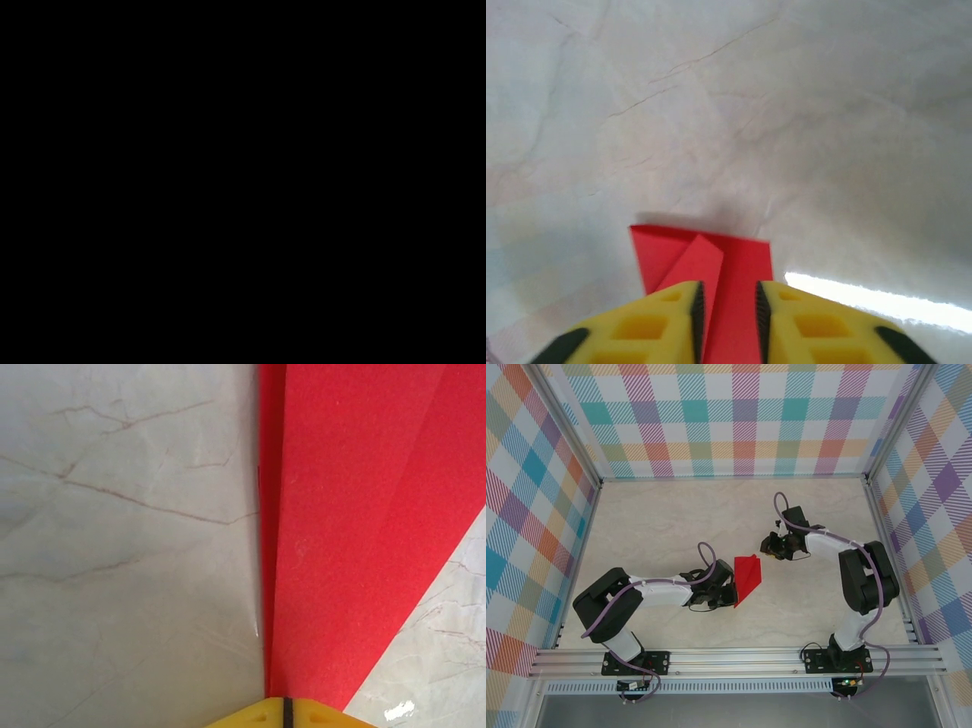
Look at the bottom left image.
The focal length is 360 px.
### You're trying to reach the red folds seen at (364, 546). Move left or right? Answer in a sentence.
To bring the tool in line with the red folds seen at (364, 546), nudge it right.

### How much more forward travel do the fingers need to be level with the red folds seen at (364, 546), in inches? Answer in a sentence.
In the gripper's forward direction, the gap from the tips to the red folds seen at (364, 546) measures 0.8 in.

